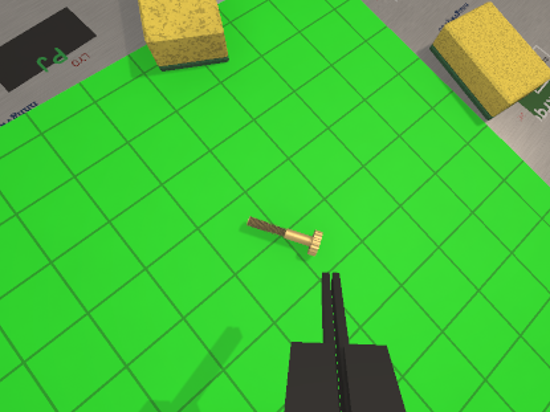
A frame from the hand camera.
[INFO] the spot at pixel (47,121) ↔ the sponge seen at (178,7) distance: 5.4 inches
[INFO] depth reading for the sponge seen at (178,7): 10.2 inches
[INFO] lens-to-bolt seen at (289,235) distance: 9.6 inches
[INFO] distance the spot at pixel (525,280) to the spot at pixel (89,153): 14.3 inches
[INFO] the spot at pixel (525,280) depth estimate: 9.7 inches
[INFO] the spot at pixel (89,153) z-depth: 10.7 inches
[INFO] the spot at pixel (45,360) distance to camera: 9.4 inches
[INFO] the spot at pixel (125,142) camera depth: 10.8 inches
